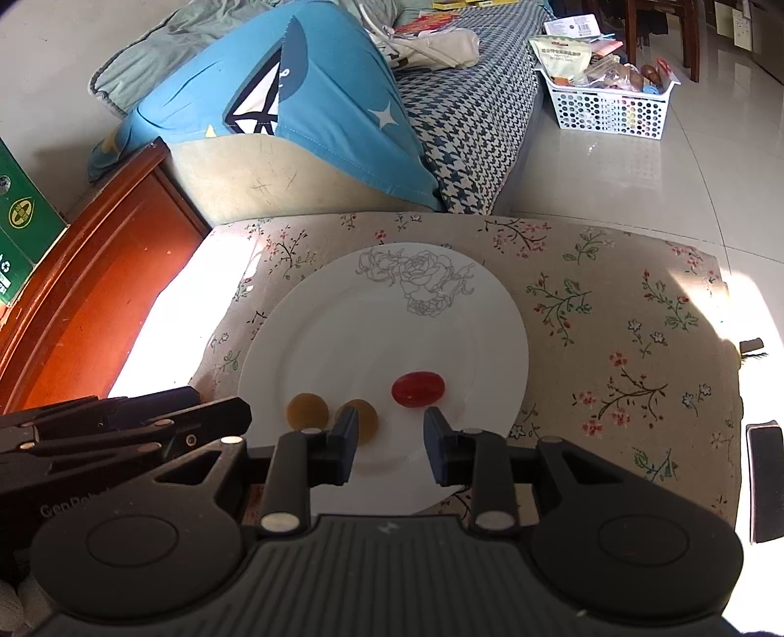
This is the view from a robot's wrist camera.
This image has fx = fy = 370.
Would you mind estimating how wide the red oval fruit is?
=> Close to 2.1 cm.
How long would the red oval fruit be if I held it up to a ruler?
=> Around 3.0 cm long.
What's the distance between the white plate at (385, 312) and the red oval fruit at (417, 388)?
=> roughly 7.7 cm
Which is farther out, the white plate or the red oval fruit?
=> The white plate sits farther back.
